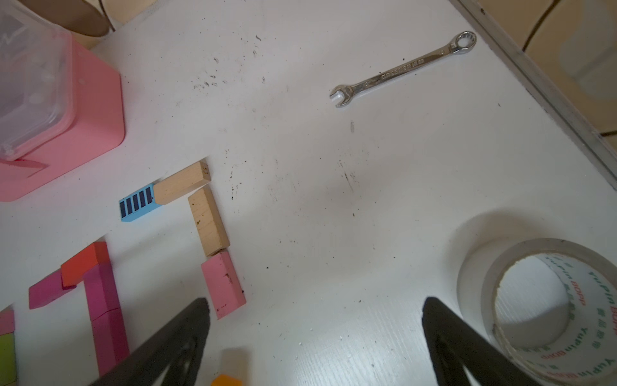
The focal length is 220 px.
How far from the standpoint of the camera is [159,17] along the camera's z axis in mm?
396

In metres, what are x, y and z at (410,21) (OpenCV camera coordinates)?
(0.130, -0.207, 0.284)

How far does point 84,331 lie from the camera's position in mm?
285

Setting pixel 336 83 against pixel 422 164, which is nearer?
pixel 422 164

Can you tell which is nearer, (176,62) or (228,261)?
(228,261)

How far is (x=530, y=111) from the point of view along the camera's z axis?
0.232 metres

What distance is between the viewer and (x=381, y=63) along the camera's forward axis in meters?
0.278

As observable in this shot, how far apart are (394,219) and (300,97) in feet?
0.617

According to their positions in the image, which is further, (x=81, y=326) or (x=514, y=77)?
(x=81, y=326)

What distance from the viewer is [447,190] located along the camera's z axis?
228 millimetres

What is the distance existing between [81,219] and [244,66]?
1.076 ft

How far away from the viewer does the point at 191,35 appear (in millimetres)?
366

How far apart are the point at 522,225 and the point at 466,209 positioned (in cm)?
4.7

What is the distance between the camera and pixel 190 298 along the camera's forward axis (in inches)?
10.39

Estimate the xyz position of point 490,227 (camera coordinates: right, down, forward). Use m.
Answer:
(0.174, 0.034, 0.210)

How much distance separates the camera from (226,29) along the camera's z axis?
0.351 meters

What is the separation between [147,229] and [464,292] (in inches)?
14.93
